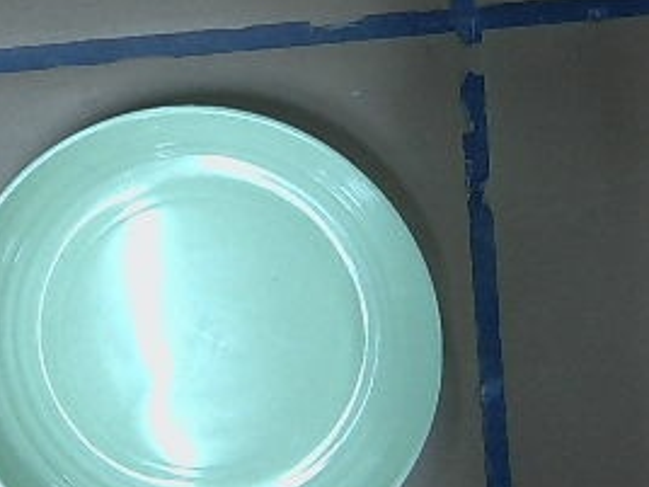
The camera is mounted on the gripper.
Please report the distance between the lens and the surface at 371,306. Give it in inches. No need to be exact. about 19 inches
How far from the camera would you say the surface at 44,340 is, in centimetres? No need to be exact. about 48 centimetres
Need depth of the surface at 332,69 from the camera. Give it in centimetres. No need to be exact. about 46 centimetres
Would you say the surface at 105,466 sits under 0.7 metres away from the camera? yes
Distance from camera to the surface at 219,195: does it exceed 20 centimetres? yes
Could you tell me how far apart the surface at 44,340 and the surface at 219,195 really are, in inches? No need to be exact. about 4 inches
